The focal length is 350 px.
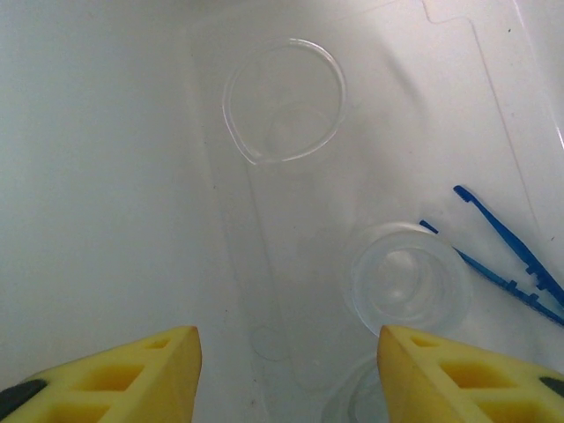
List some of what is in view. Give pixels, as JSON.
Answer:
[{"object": "thin clear round dish", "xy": [284, 100]}]

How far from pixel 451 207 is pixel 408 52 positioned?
8.8cm

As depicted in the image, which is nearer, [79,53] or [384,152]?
[384,152]

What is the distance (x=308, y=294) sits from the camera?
188 mm

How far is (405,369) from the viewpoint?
0.074 m

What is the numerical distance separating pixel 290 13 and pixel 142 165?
0.416 ft

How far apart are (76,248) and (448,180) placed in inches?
8.70

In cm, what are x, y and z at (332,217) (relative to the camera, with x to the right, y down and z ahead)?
(2.7, 0.1, 18.9)

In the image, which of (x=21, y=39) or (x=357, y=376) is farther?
(x=21, y=39)

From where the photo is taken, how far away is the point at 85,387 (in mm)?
66

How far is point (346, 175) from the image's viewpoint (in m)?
0.190

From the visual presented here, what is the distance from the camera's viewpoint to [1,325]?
0.709 feet

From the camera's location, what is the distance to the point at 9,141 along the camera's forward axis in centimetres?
22.7

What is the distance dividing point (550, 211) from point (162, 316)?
214mm

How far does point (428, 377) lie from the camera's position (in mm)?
63

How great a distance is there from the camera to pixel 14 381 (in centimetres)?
21.1

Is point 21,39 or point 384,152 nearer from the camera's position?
point 384,152

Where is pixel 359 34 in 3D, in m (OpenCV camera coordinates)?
(0.043, -0.102, 0.194)
